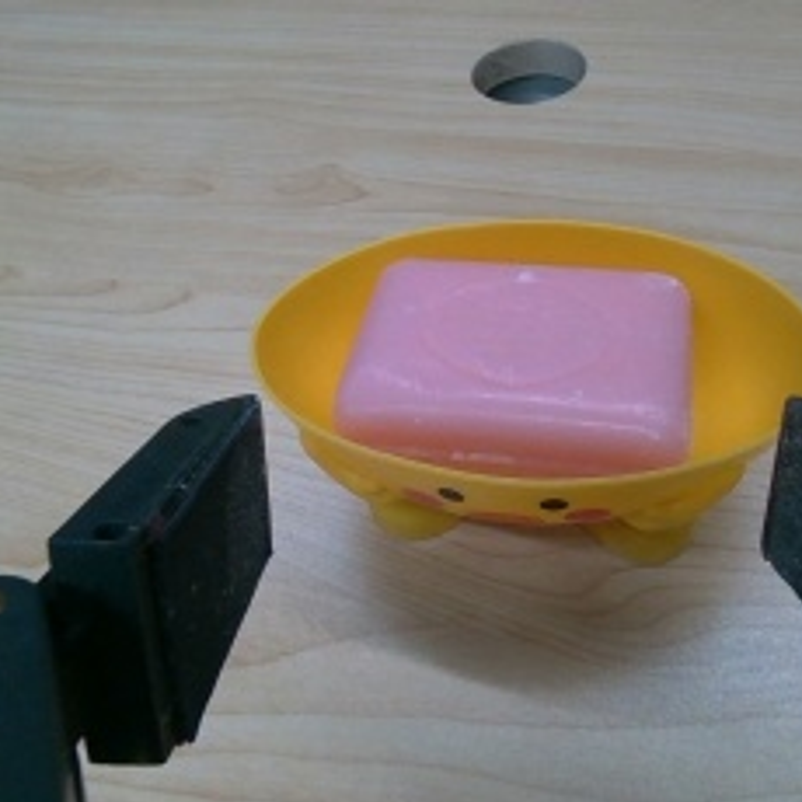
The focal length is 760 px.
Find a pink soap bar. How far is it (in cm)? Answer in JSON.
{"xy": [521, 360], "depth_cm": 16.6}
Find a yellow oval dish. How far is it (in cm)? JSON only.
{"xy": [758, 336], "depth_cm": 17.3}
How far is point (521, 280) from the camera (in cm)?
18.0
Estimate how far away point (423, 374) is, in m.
0.167
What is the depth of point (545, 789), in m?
0.166
